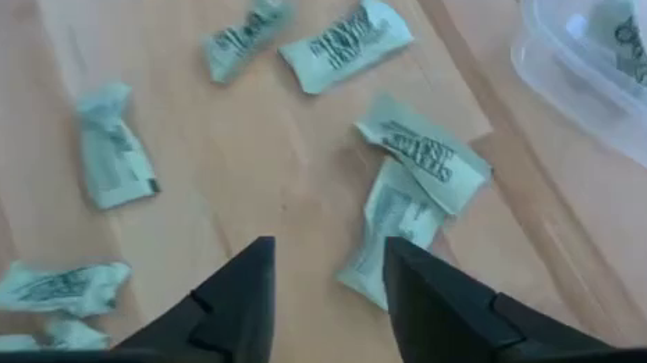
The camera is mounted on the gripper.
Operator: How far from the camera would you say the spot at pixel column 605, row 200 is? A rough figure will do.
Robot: About 20 cm.
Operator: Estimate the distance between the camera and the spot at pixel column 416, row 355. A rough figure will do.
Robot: About 9 cm.
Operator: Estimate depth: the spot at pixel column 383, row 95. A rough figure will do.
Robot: About 21 cm.
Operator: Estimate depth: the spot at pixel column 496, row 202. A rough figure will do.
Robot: About 20 cm.
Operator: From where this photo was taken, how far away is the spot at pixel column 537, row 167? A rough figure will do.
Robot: About 21 cm.
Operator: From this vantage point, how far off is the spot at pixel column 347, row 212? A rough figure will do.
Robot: About 20 cm.
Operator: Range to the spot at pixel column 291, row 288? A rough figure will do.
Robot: About 19 cm.
